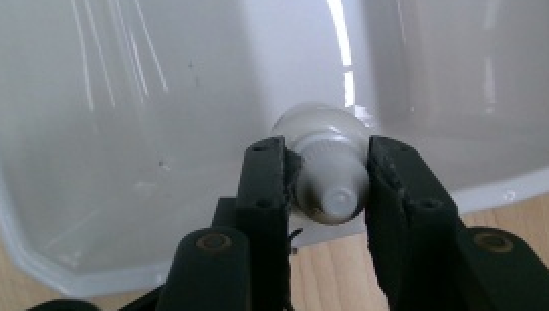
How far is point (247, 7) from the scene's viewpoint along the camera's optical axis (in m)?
0.238

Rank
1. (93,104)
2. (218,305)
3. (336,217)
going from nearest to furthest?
(218,305) < (336,217) < (93,104)

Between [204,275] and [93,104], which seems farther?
[93,104]

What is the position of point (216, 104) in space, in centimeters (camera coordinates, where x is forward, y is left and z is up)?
(24.4, 3.1, 2.8)

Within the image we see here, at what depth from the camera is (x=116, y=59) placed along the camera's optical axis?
23.7 cm

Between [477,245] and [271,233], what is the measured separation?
35 mm

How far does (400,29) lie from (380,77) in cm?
2.9

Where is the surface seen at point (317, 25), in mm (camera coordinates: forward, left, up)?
(241, -24, 72)

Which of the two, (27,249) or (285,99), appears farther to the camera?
(285,99)

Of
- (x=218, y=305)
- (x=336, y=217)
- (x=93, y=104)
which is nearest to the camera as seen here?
(x=218, y=305)

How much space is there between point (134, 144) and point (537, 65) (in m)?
0.195

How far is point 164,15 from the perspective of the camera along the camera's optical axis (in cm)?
23.6

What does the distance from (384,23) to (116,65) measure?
0.488 feet

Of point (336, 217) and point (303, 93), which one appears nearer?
point (336, 217)

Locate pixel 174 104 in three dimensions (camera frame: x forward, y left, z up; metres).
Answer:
(0.242, 0.055, 0.028)

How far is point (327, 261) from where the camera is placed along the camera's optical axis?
0.258 m

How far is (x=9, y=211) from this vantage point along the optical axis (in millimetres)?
112

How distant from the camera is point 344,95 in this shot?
9.68 inches

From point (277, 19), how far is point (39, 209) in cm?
15.9

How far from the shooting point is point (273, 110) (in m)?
0.245

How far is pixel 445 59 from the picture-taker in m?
0.237

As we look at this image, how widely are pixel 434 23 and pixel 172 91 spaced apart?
14.9cm

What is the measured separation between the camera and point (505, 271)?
2.54 inches
